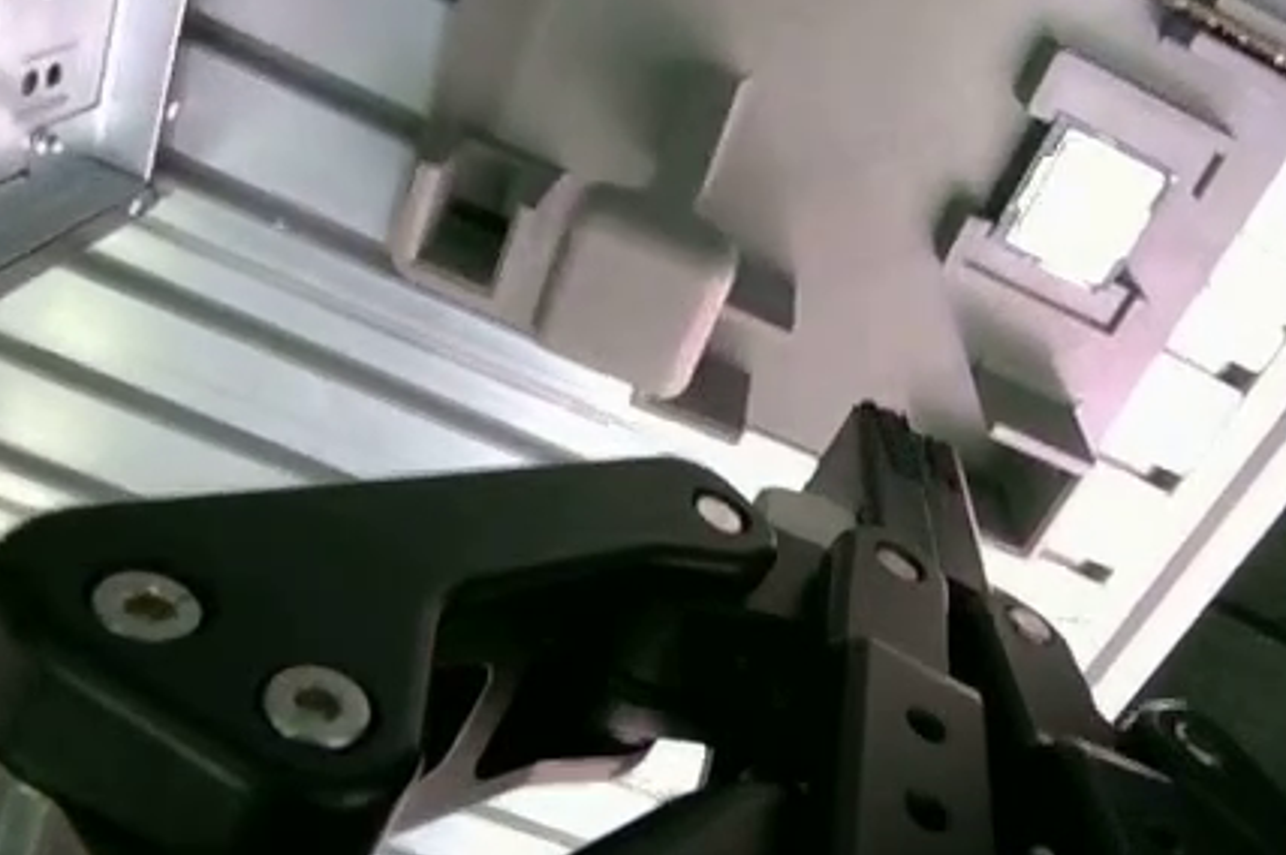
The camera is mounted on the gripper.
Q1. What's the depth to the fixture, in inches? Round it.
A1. 12 in

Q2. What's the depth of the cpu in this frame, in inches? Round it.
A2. 13 in

